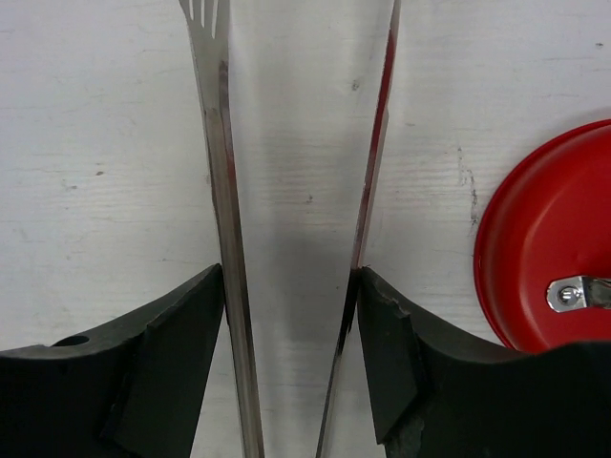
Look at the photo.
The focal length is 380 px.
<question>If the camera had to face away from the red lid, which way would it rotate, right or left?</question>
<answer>left</answer>
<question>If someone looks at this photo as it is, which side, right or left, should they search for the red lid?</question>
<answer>right</answer>
